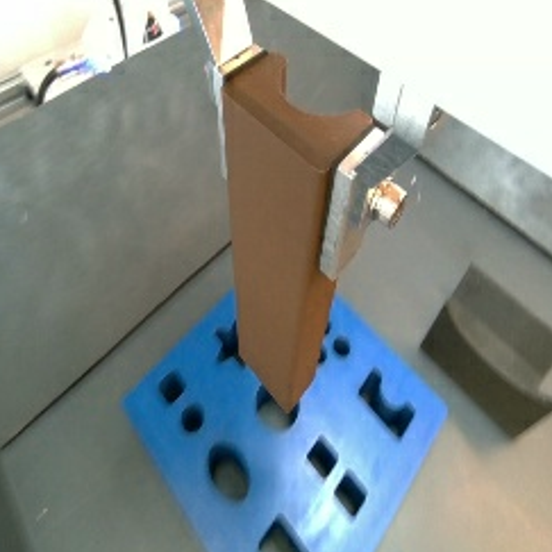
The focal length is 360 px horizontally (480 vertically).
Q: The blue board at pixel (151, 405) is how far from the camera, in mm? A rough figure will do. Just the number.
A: 333
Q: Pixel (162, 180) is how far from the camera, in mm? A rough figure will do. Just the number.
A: 426
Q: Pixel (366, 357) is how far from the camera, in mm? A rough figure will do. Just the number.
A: 369
